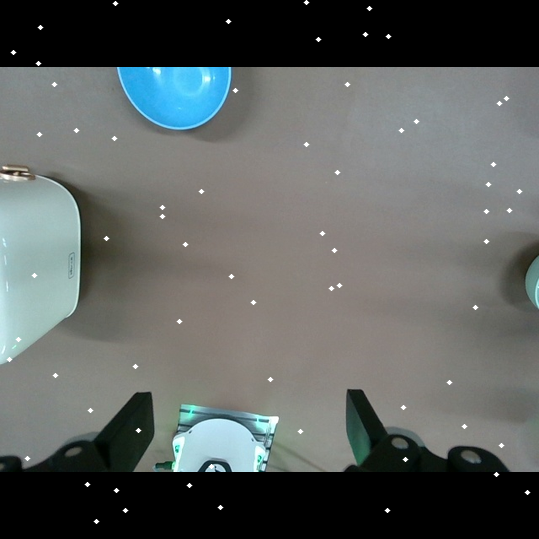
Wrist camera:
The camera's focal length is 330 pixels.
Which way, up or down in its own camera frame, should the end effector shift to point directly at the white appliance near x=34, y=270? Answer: It has to go up to point at the white appliance near x=34, y=270.
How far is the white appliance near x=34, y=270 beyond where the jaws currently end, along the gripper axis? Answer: Close to 23.7 cm.
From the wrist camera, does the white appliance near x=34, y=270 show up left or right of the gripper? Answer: Hmm, left.
